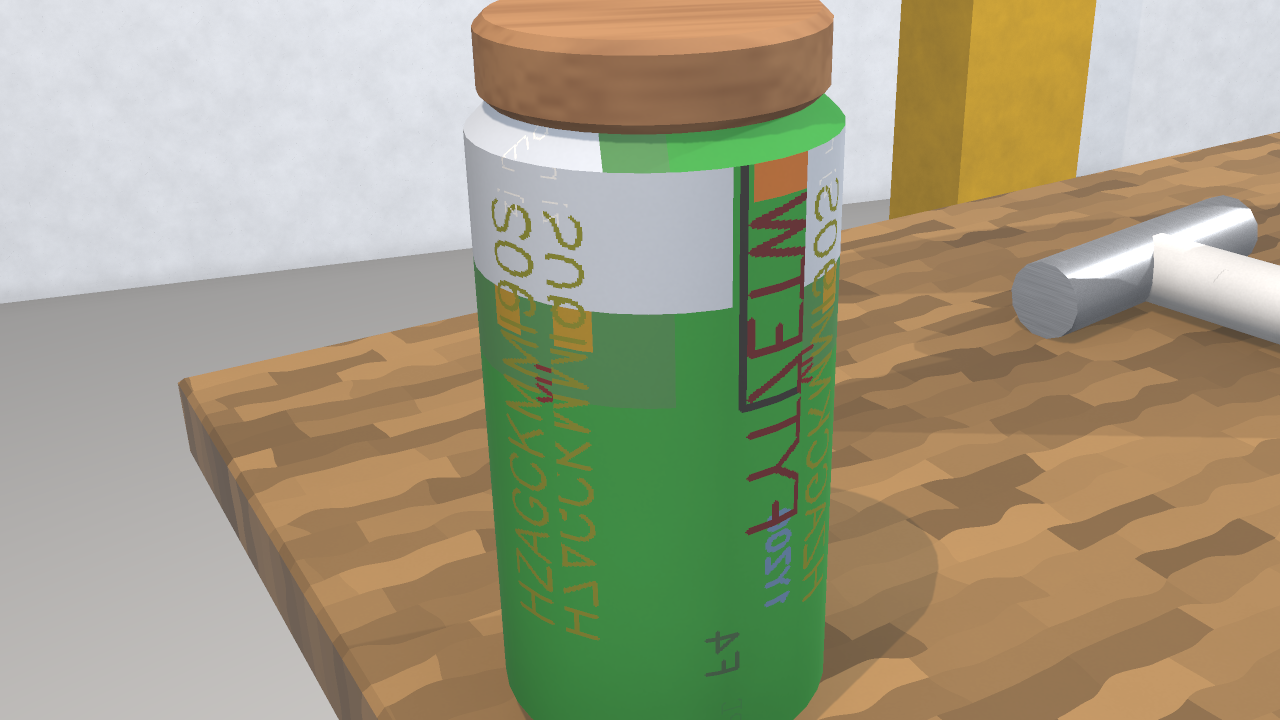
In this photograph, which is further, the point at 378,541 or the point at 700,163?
the point at 378,541

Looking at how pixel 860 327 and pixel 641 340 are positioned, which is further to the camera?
pixel 860 327

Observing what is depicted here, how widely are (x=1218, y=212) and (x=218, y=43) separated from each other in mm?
2334

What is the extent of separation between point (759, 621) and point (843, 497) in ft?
0.376

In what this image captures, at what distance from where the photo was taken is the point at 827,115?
0.232m

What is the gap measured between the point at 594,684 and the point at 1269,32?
339.6cm

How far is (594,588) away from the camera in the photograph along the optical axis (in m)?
0.247

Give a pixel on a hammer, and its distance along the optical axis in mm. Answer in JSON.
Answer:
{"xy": [1158, 274], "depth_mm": 463}

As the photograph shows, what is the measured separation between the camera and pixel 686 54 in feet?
0.680

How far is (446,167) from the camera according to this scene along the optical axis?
274.6cm

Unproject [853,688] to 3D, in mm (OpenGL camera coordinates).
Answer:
(46, -71, -289)

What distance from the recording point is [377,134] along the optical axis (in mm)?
2679

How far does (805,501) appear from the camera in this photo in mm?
252

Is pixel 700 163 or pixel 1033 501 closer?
pixel 700 163

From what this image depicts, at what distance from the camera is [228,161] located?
103.05 inches

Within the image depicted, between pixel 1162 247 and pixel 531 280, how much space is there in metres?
0.312

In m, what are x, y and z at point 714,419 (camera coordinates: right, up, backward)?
(0.013, -0.010, -0.231)

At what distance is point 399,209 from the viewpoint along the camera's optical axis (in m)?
2.753
